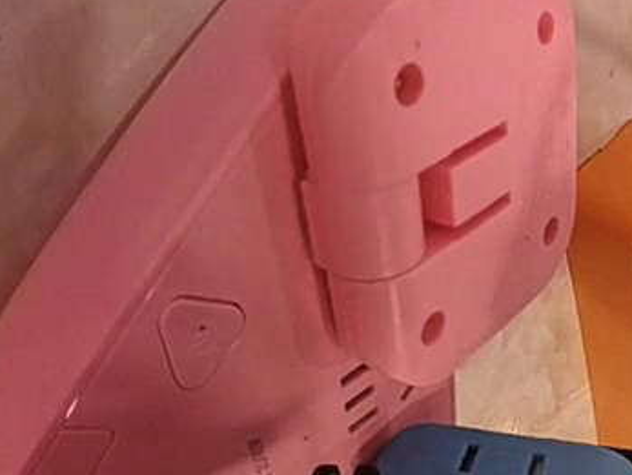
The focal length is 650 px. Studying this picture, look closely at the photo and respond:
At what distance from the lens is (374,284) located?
9.3 cm

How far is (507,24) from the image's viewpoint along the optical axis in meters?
0.093

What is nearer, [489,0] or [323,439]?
[489,0]

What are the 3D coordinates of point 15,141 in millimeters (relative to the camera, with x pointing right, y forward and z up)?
(-54, 105, 16)

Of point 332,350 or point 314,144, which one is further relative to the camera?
point 332,350

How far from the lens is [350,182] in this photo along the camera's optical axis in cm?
8.6

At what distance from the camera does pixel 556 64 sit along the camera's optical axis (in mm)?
105

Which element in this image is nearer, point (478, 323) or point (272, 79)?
point (272, 79)

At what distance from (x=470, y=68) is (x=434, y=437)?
7.3cm

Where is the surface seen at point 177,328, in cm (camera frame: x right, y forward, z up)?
(-1.9, 8.8, -1.3)

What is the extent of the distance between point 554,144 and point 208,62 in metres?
0.063

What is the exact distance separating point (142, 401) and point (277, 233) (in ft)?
0.103

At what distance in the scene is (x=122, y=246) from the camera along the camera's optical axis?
0.088 meters

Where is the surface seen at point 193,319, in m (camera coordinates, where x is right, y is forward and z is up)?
(-0.017, 0.089, -0.012)

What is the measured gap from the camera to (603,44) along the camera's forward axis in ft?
0.571

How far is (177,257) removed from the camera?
0.085 metres

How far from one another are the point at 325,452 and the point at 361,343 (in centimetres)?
3.1

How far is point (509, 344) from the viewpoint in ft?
0.651

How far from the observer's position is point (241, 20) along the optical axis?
3.94 inches

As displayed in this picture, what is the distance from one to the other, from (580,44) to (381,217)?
0.385ft

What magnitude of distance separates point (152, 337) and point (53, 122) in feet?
0.155
